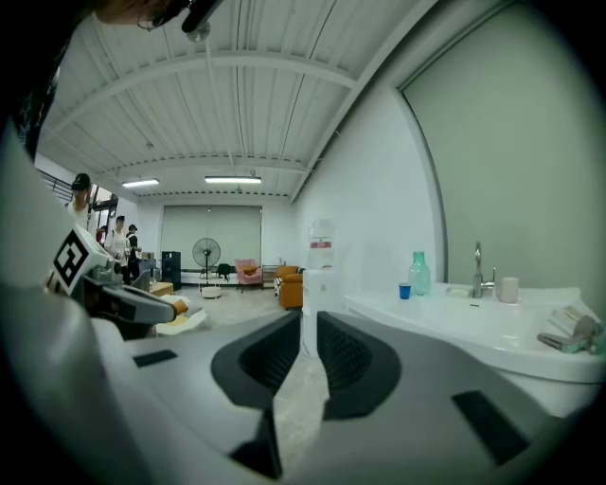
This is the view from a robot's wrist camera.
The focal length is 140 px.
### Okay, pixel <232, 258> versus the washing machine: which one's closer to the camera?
I can't answer that: there isn't a washing machine in the photo.

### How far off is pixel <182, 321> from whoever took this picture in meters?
Depth: 1.20 m.

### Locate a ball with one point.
This photo doesn't show any ball.

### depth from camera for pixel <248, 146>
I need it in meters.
About 2.26 m from the camera.

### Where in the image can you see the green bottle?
<418, 274>

